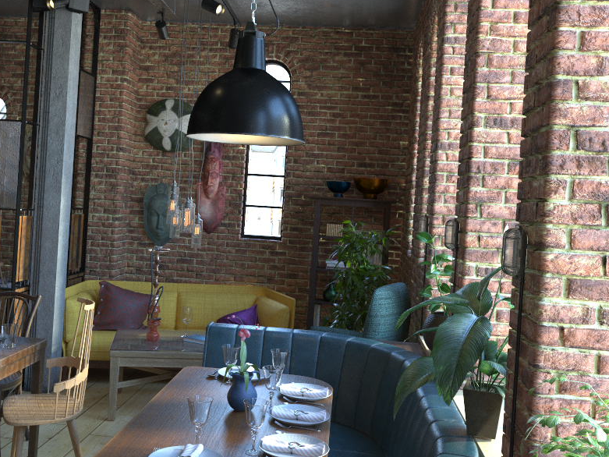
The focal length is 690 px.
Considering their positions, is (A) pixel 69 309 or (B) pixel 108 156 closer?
(A) pixel 69 309

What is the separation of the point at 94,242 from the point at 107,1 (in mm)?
2236

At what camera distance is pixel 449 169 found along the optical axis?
4264 millimetres

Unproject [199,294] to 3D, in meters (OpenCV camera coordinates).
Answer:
(-0.99, 0.62, 6.47)

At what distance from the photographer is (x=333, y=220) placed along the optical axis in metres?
6.65

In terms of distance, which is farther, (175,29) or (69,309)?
(175,29)

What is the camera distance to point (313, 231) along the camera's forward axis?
6.67 metres

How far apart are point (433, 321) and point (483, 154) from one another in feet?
3.54

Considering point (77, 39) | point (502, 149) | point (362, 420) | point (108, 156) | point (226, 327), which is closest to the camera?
point (502, 149)

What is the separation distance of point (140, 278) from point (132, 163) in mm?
1142

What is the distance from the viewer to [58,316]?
5379 millimetres

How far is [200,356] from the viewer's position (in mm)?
4875

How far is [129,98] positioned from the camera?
653 centimetres

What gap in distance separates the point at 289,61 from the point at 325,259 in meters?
1.95

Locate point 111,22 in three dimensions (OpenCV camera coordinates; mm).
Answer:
(-1827, -1952, 6359)

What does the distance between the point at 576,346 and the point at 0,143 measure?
4466mm

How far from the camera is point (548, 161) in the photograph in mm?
1854

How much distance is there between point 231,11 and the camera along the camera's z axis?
221 inches

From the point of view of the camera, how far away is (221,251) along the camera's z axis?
673 centimetres

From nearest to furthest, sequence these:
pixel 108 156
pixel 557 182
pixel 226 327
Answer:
pixel 557 182 → pixel 226 327 → pixel 108 156

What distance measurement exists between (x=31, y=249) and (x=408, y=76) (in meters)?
3.74

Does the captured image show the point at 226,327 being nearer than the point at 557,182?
No

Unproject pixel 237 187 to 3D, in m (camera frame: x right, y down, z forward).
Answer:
(-0.66, -0.40, 6.71)
